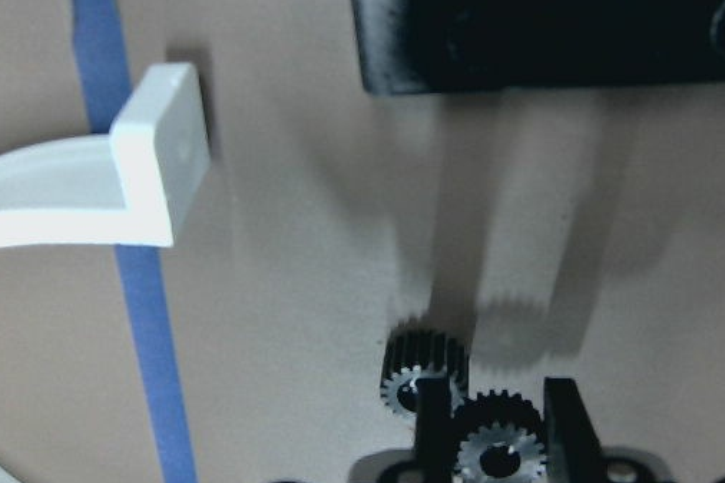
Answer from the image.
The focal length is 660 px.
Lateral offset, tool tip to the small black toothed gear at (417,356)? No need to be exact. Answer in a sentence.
To be in line with the small black toothed gear at (417,356), the fingertips should slide 2 centimeters left.
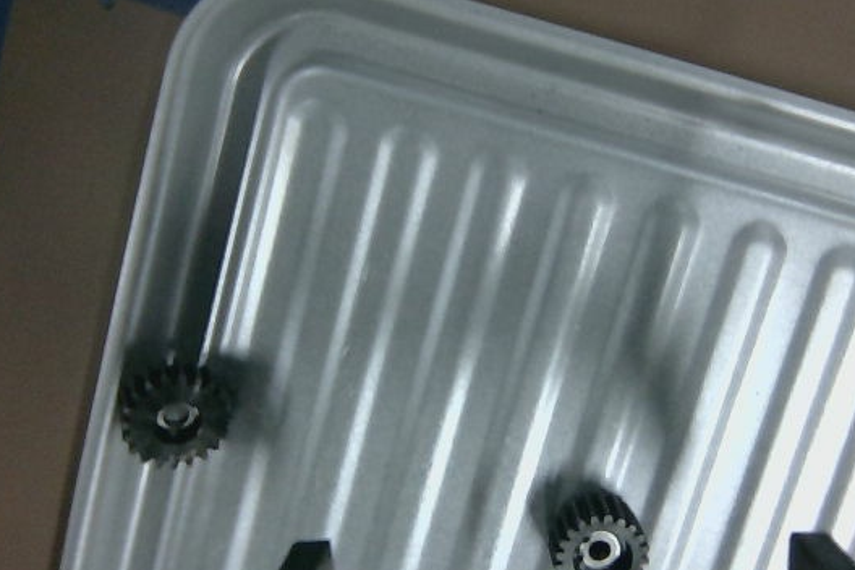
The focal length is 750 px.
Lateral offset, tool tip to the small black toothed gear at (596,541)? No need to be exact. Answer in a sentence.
To be in line with the small black toothed gear at (596,541), the fingertips should slide 1 centimeter right.
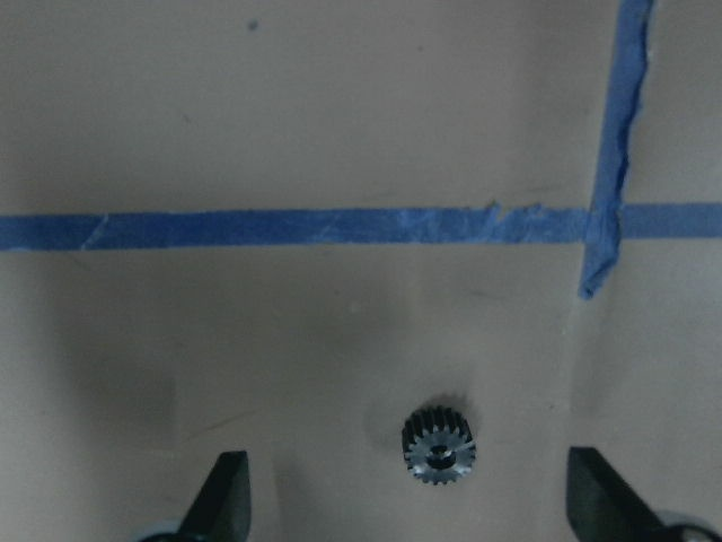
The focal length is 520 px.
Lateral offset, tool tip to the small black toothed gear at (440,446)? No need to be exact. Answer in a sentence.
To be in line with the small black toothed gear at (440,446), the fingertips should slide 1 centimeter right.
